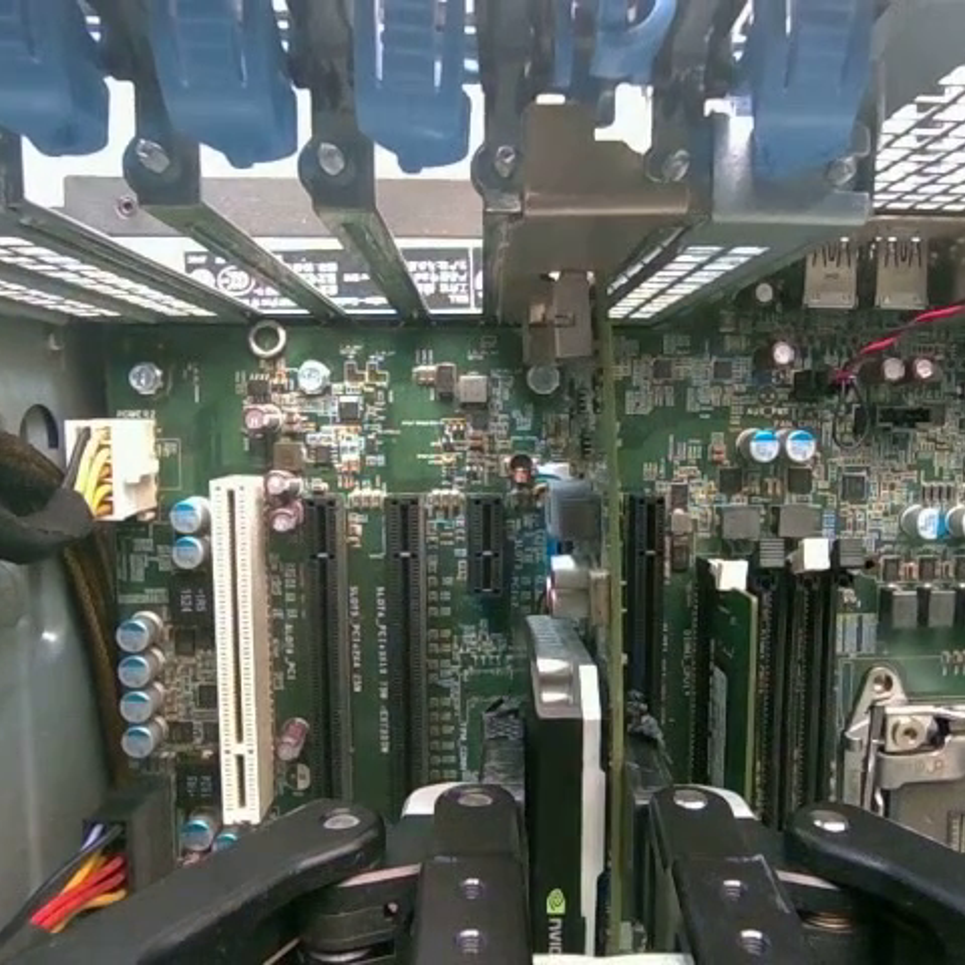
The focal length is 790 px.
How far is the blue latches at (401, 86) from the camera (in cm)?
8.1
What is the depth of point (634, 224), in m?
0.10
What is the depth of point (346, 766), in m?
0.21
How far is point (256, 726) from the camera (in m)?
0.20
